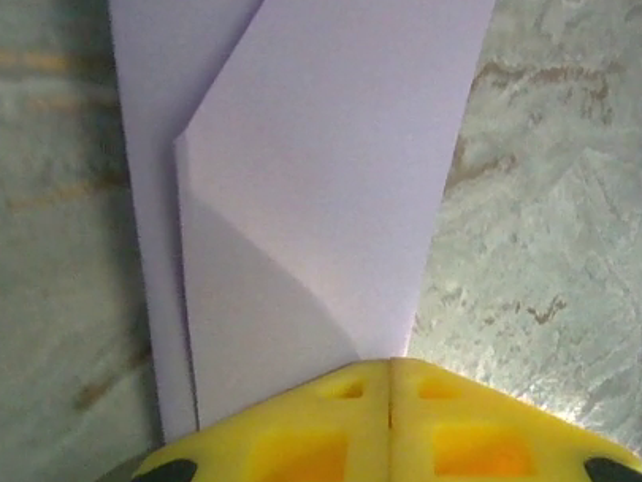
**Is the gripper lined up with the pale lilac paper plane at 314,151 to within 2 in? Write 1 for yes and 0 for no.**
1

